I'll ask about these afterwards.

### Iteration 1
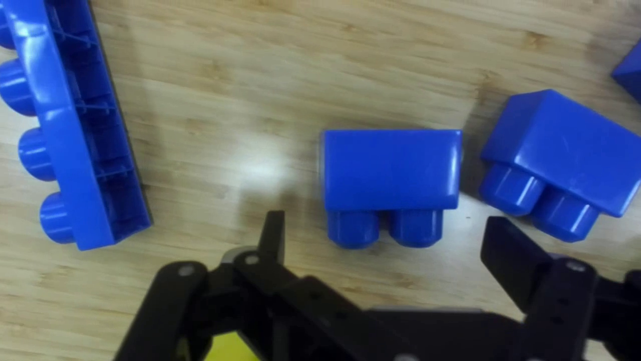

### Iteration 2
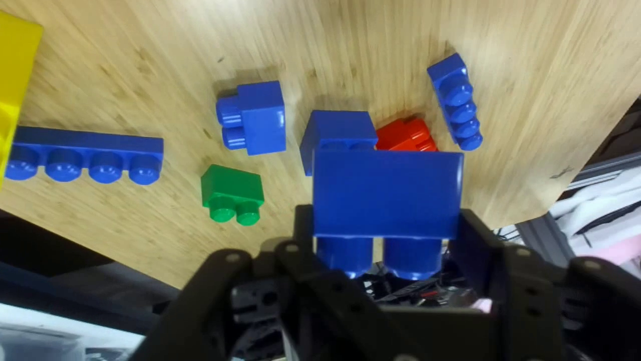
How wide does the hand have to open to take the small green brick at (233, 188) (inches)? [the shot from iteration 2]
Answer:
2.7 inches.
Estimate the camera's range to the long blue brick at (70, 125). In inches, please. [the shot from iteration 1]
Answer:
6.4 inches.
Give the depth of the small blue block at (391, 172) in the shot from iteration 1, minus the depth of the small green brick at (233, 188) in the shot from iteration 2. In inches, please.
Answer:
-9.4 inches.
